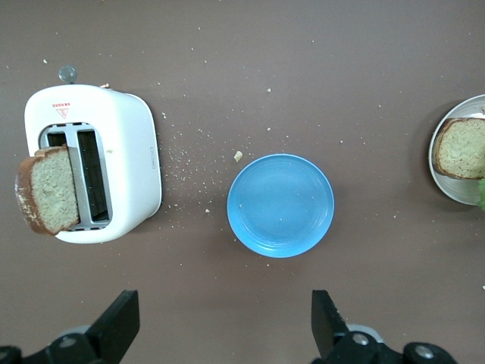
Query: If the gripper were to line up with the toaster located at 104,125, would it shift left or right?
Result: Easy: left.
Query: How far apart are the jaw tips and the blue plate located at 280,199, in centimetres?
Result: I estimate 40 centimetres.
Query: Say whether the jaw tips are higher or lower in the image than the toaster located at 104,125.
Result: In the image, the jaw tips appear lower than the toaster located at 104,125.
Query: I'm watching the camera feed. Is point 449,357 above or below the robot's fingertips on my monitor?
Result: Point 449,357 appears below the robot's fingertips in the photo.
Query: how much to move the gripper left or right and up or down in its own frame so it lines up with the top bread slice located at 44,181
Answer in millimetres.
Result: Move 232 millimetres to the left and 50 millimetres up.
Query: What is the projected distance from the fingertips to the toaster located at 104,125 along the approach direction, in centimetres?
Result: I'd say 23 centimetres.
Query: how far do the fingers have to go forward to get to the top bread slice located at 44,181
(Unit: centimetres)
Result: Estimated 19 centimetres.
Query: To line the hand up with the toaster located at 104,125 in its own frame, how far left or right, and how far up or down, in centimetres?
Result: The alignment correction needed for the toaster located at 104,125 in the gripper frame is 18 centimetres to the left and 12 centimetres up.
